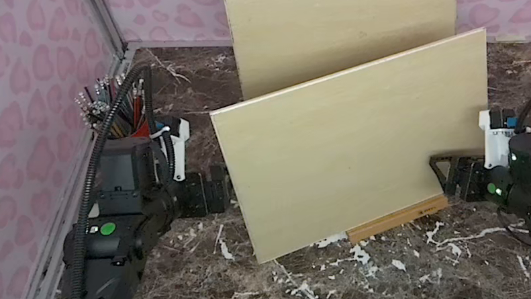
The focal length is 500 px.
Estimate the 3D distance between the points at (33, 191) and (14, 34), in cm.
29.5
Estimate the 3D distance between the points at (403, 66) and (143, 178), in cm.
39.9
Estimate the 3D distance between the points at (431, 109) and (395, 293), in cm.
32.3
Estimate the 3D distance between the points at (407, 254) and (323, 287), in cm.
16.1
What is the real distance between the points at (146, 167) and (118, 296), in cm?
15.9
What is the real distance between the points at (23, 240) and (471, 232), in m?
0.82
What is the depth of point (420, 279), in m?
0.87
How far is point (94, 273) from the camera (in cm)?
50.6
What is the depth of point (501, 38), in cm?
127.1
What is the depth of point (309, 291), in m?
0.86
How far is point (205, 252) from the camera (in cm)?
90.7
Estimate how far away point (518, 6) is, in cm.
120.1
